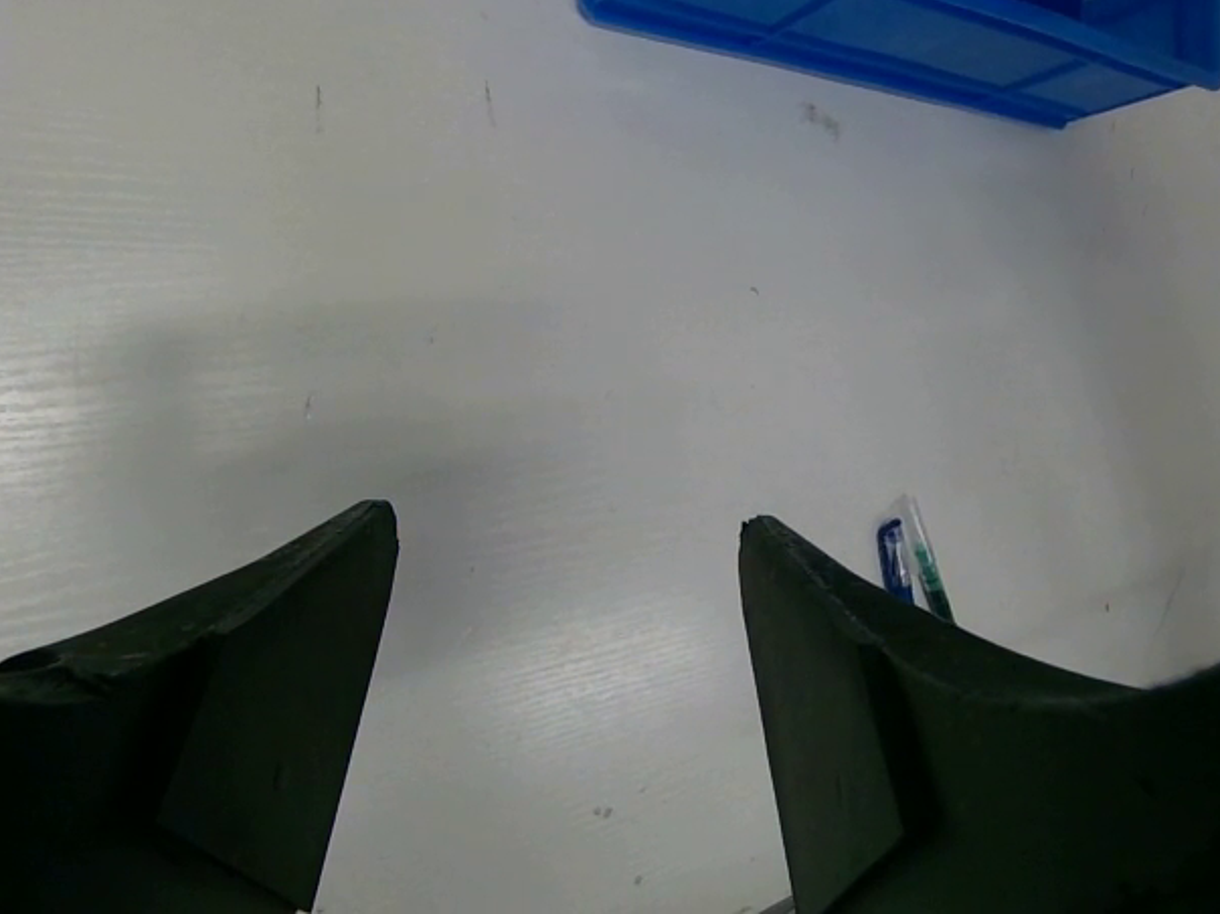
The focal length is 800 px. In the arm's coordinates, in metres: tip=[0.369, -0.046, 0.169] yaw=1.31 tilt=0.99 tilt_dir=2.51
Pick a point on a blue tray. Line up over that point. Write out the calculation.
Blue tray: at (899, 19)
Spot straight below the gripper: (365, 483)
Offset right in the picture ≈ 0.203 m
Offset up in the picture ≈ 0.195 m
Picture right, in the arm's axes = (cos(yaw), sin(yaw)) = (cos(1.31), sin(1.31)) = (0.258, 0.966)
Picture up, in the arm's axes = (-sin(yaw), cos(yaw)) = (-0.966, 0.258)
Move = offset right × picture right + offset up × picture up = 0.203 × (0.258, 0.966) + 0.195 × (-0.966, 0.258) = (-0.136, 0.246) m
Target = tip + move = (0.369, -0.046) + (-0.136, 0.246) = (0.233, 0.200) m
Distance to move = √((-0.136)² + 0.246²) = 0.281 m
Lined up to begin with (within 0.02 m)? 0.281 ≥ 0.02, so no
